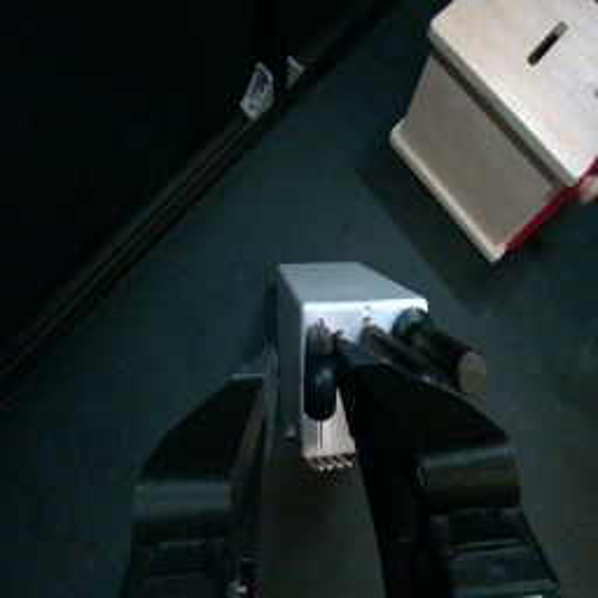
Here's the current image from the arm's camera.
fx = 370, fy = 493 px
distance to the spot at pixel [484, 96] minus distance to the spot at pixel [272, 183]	-8.5 centimeters
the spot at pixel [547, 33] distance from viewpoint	27.1 centimeters
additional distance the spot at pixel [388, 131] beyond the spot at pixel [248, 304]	5.6 centimeters
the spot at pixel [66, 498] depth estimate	26.4 centimeters
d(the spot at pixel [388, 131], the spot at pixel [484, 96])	11.7 centimeters
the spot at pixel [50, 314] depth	29.0 centimeters
